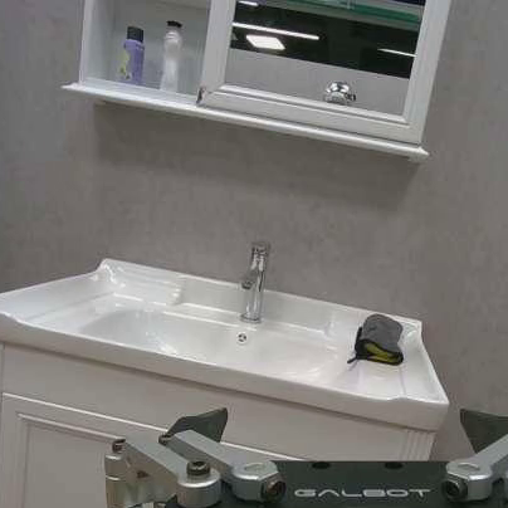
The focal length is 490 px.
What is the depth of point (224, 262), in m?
1.212
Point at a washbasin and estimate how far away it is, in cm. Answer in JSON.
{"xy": [160, 321], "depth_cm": 110.4}
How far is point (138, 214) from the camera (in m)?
1.207
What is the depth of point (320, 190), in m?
1.158
